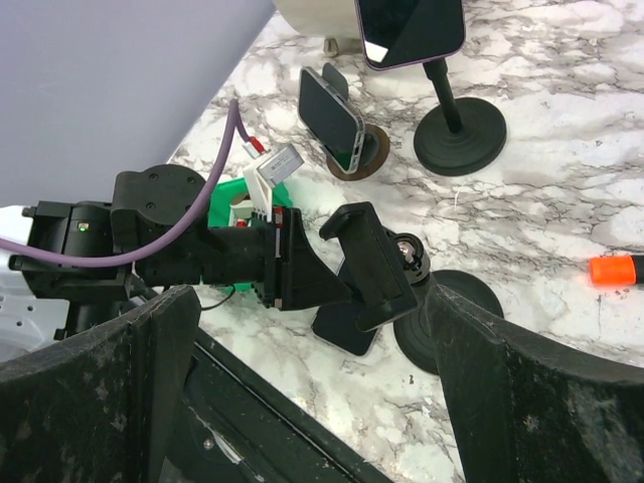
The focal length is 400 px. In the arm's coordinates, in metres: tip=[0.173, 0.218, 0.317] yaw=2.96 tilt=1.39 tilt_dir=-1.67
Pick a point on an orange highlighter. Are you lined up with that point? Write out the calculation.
Orange highlighter: pixel (625, 269)
Going straight down, the gripper lands at: (444, 397)
Offset right in the picture ~ 0.181 m
Offset up in the picture ~ 0.096 m
Picture right, in the arm's axes = (cos(yaw), sin(yaw)) = (cos(2.96), sin(2.96)) = (-0.984, 0.181)
Picture up, in the arm's axes = (-sin(yaw), cos(yaw)) = (-0.181, -0.984)
Move = offset right * picture right + offset up * picture up = 0.181 * (-0.984, 0.181) + 0.096 * (-0.181, -0.984) = (-0.195, -0.062) m
Target = tip + move = (0.173, 0.218) + (-0.195, -0.062) = (-0.022, 0.156) m
Length of the move = sqrt((-0.195)**2 + (-0.062)**2) = 0.205 m
Lined up (within 0.02 m)? 0.205 >= 0.02, so no
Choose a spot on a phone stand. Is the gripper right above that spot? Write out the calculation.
Phone stand: pixel (459, 138)
Going straight down, the gripper lands at: (444, 397)
Offset right in the picture ~ 0.067 m
Offset up in the picture ~ 0.291 m
Picture right, in the arm's axes = (cos(yaw), sin(yaw)) = (cos(2.96), sin(2.96)) = (-0.984, 0.181)
Picture up, in the arm's axes = (-sin(yaw), cos(yaw)) = (-0.181, -0.984)
Move = offset right * picture right + offset up * picture up = 0.067 * (-0.984, 0.181) + 0.291 * (-0.181, -0.984) = (-0.119, -0.274) m
Target = tip + move = (0.173, 0.218) + (-0.119, -0.274) = (0.054, -0.056) m
Length of the move = sqrt((-0.119)**2 + (-0.274)**2) = 0.299 m
Lined up (within 0.02 m)? 0.299 >= 0.02, so no
